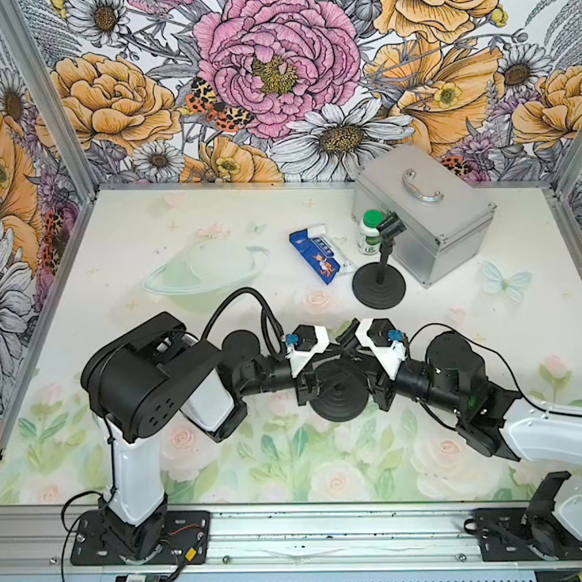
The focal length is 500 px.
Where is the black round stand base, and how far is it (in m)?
(368, 290), 1.034 m
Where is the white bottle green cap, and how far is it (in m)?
(368, 242), 1.071 m
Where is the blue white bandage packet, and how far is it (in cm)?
(313, 242), 107.9 cm
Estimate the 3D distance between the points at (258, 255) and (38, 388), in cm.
49.1
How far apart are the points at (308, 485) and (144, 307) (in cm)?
47.3
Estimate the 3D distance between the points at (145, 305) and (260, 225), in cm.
30.7
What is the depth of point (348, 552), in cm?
75.2
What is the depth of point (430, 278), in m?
1.027
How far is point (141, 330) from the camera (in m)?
0.570
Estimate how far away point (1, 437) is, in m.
0.902
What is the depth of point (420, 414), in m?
0.879
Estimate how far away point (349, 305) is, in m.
1.027
